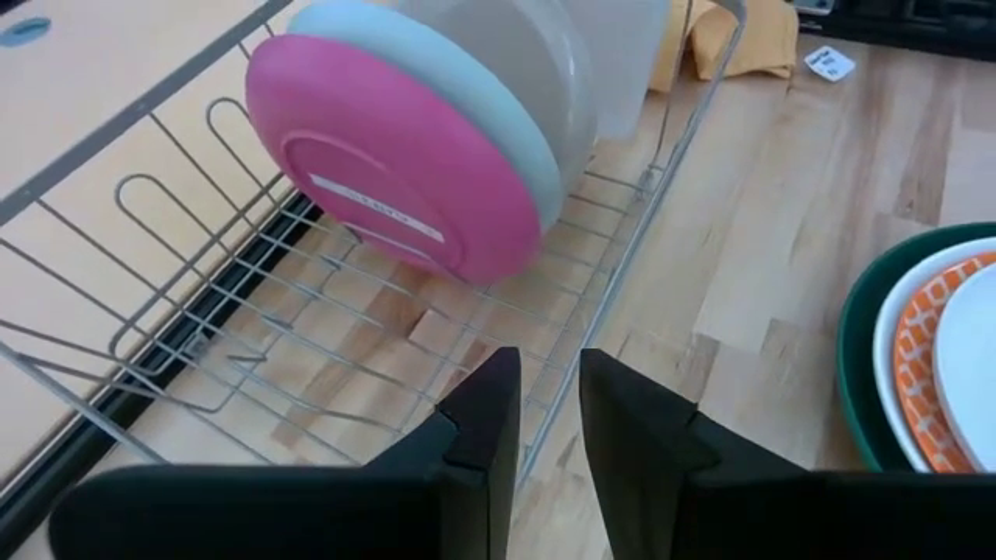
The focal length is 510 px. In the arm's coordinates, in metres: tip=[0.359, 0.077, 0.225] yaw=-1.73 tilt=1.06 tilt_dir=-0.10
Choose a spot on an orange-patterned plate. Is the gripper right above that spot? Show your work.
Orange-patterned plate: pixel (917, 336)
Going straight down, the gripper lands: below the picture
Offset right in the picture ≈ 0.208 m
Offset up in the picture ≈ 0.103 m
Picture right, in the arm's axes = (cos(yaw), sin(yaw)) = (cos(-1.73), sin(-1.73)) = (-0.159, -0.987)
Picture up, in the arm's axes = (-sin(yaw), cos(yaw)) = (0.987, -0.159)
Move = offset right · picture right + offset up · picture up = 0.208 · (-0.159, -0.987) + 0.103 · (0.987, -0.159) = (0.069, -0.222) m
Target = tip + move = (0.359, 0.077) + (0.069, -0.222) = (0.428, -0.145) m
Length of the move = √(0.069² + (-0.222)²) = 0.232 m
Lined up (within 0.02 m)? 0.232 ≥ 0.02, so no
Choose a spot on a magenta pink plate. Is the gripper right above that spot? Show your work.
Magenta pink plate: pixel (397, 156)
Going straight down, the gripper lands: below the picture
Offset right in the picture ≈ -0.067 m
Offset up in the picture ≈ 0.150 m
Picture right, in the arm's axes = (cos(yaw), sin(yaw)) = (cos(-1.73), sin(-1.73)) = (-0.159, -0.987)
Picture up, in the arm's axes = (-sin(yaw), cos(yaw)) = (0.987, -0.159)
Move = offset right · picture right + offset up · picture up = -0.067 · (-0.159, -0.987) + 0.150 · (0.987, -0.159) = (0.159, 0.042) m
Target = tip + move = (0.359, 0.077) + (0.159, 0.042) = (0.518, 0.119) m
Length of the move = √(0.159² + 0.042²) = 0.164 m
Lined up (within 0.02 m)? 0.164 ≥ 0.02, so no
